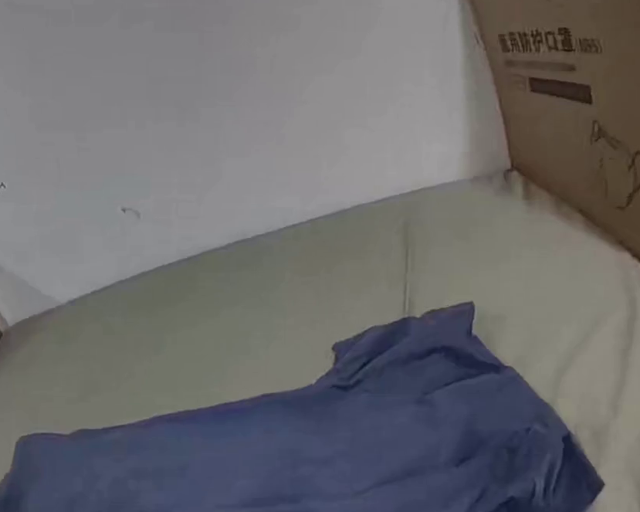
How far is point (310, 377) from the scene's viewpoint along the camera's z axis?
490 millimetres

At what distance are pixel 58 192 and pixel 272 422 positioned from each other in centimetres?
92.5

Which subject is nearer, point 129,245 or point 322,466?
point 322,466

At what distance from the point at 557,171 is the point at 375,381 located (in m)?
0.608

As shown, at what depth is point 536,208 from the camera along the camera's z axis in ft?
2.526

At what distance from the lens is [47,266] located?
107.5 cm

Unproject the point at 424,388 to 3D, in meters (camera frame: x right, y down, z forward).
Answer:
(0.104, 0.121, 0.406)

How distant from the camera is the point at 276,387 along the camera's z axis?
19.23 inches

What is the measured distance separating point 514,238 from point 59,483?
2.407 feet

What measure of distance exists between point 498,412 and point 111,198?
38.88 inches

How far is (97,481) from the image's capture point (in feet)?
1.251

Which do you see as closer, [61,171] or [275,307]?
[275,307]

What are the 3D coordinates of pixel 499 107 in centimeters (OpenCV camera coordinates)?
(42.9, -35.6, 97.7)

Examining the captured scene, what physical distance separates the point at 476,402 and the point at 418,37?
0.821 m

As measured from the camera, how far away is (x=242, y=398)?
0.484m

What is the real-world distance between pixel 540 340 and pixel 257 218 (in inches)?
29.34

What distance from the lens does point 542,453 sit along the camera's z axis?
298 millimetres

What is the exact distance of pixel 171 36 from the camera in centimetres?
88.4

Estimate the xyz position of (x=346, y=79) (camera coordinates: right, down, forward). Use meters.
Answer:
(0.073, -0.392, 0.948)

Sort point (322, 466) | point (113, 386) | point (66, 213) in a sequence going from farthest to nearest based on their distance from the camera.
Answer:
point (66, 213) → point (113, 386) → point (322, 466)

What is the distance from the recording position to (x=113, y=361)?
2.173ft

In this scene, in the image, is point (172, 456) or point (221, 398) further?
point (221, 398)

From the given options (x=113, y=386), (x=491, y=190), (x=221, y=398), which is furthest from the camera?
(x=491, y=190)
